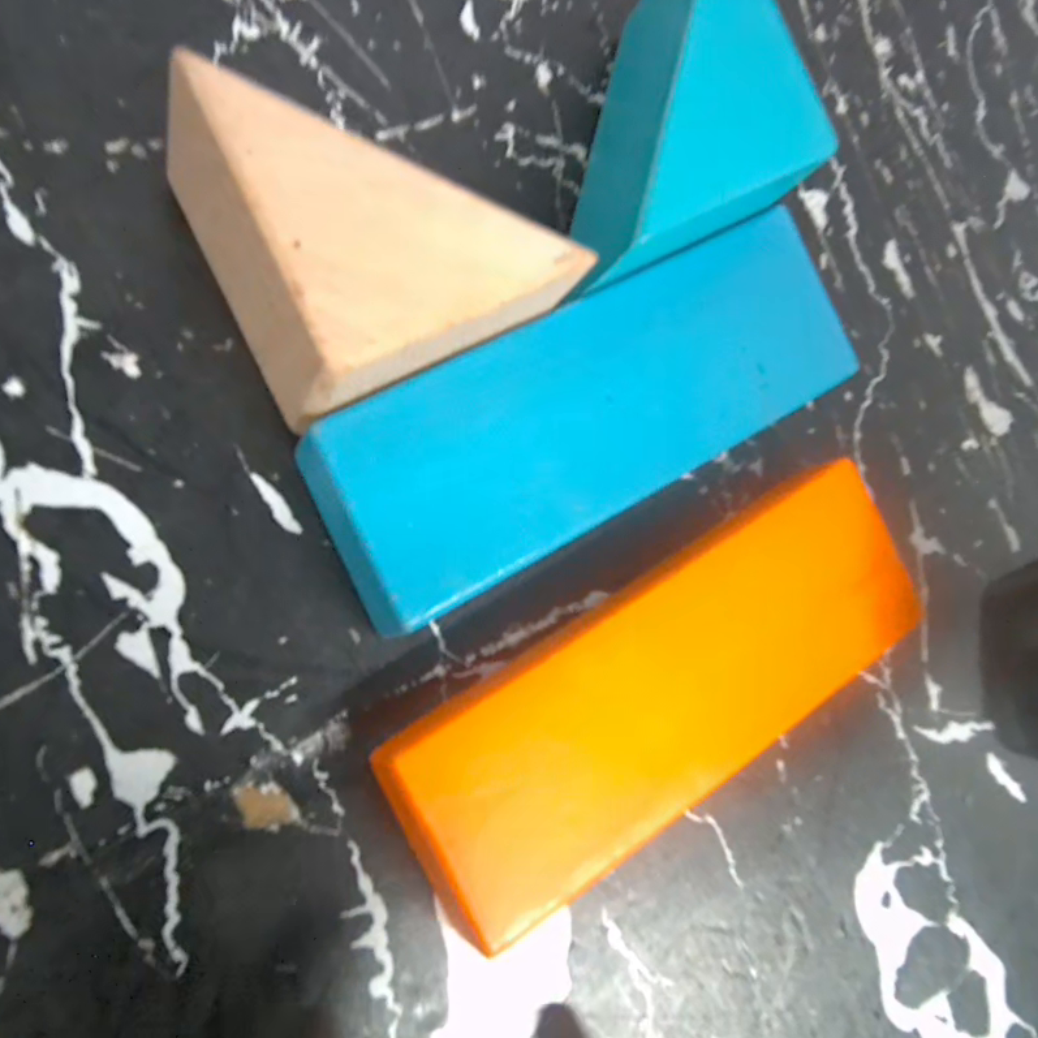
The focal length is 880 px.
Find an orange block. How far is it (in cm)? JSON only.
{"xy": [550, 769], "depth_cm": 10.8}
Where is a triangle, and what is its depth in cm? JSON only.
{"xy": [377, 270], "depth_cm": 10.5}
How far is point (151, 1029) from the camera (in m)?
0.114
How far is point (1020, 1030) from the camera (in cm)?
15.5
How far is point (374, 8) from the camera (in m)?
0.143
